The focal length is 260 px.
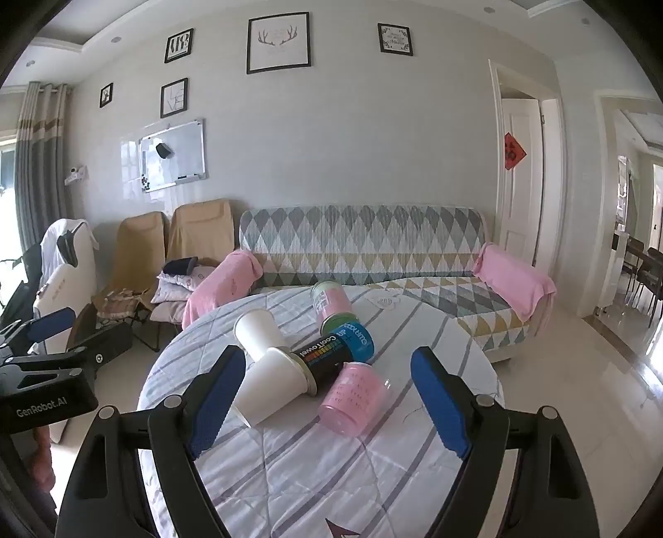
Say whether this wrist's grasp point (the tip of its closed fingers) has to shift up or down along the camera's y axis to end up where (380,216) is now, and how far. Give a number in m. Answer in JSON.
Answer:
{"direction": "up", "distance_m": 0.440}

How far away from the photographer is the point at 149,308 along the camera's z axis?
1.229 metres

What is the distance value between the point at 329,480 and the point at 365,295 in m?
0.409

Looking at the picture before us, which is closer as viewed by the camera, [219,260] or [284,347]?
[284,347]

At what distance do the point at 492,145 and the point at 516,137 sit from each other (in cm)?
96.2

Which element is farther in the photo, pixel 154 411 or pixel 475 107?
pixel 475 107

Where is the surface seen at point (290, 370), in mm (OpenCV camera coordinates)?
(-42, 99, 279)

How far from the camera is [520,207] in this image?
2.013 metres

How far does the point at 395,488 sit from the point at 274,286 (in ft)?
4.472

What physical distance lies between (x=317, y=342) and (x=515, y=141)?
2.873m

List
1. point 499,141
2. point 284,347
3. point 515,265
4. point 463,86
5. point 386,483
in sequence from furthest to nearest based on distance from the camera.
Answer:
point 499,141
point 463,86
point 515,265
point 284,347
point 386,483

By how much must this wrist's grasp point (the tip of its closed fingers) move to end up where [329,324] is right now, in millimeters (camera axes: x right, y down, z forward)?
(2, 26, 259)

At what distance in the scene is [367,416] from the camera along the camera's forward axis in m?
0.239

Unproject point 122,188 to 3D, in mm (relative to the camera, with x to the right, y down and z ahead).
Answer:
(-1634, -760, 1436)

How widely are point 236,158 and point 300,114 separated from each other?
0.491 m

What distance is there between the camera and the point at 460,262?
1.462 meters

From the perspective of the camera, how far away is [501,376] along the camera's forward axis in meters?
1.115

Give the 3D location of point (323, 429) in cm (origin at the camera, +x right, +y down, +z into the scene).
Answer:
(-0.5, 16.7, 26.0)

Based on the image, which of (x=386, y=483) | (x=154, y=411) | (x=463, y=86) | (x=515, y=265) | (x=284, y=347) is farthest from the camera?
(x=463, y=86)

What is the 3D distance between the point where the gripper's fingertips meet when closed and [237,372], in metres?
0.049

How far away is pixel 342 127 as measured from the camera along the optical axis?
4.514 feet

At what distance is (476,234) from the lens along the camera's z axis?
143.9cm

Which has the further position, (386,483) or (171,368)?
(171,368)

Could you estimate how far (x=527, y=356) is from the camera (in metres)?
1.217

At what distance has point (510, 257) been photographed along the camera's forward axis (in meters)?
1.209

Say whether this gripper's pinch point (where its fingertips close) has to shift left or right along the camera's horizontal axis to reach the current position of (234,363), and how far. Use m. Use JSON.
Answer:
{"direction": "left", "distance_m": 0.041}

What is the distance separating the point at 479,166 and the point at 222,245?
185.7 centimetres
